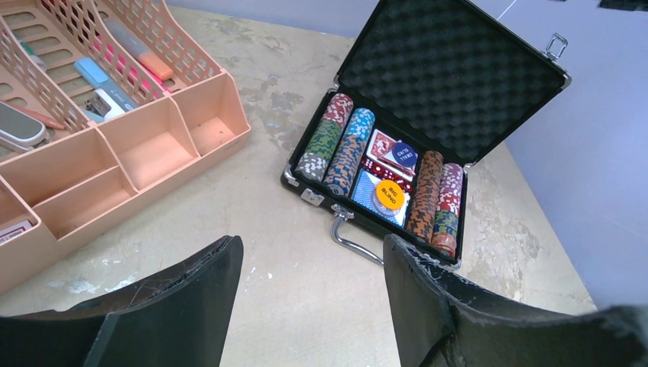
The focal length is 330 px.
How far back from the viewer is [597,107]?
0.631 m

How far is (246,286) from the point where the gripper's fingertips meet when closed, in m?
0.269

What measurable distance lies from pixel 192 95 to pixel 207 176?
103mm

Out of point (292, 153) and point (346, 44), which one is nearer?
point (292, 153)

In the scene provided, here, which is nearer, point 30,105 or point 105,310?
point 105,310

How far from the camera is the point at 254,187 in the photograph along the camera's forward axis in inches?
17.65

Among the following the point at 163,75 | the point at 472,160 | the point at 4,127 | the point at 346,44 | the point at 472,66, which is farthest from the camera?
the point at 346,44

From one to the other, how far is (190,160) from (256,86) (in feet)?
0.649

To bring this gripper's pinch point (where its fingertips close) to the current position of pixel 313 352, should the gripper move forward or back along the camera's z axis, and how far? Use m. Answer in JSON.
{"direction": "forward", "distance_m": 0.233}

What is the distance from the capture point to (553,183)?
0.709 meters

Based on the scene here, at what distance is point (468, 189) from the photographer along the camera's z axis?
2.092 feet

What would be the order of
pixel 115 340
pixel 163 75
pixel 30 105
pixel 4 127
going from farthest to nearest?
1. pixel 163 75
2. pixel 30 105
3. pixel 4 127
4. pixel 115 340

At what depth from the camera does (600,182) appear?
0.636m

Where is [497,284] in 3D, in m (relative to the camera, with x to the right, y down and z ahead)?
(0.285, 0.165, 0.552)

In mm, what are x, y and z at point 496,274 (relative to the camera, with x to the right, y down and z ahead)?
(289, 151, 563)

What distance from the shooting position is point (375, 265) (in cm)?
47.1

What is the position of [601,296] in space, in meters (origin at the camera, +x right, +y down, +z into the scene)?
(0.546, 0.219, 0.650)

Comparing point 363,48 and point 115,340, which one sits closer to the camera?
point 115,340

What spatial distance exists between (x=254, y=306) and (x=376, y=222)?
19.5cm

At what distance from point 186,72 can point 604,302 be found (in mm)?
865

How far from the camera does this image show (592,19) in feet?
2.077

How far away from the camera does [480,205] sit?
63.1cm

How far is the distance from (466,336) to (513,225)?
674 millimetres

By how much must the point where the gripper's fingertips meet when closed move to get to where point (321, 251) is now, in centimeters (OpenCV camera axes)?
(-0.3, 6.3, 29.7)

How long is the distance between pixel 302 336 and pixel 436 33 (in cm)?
45.0

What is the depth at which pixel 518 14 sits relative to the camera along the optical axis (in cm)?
76.2

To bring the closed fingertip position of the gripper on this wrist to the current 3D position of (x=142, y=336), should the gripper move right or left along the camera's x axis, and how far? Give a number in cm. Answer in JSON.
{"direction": "left", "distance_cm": 3.2}
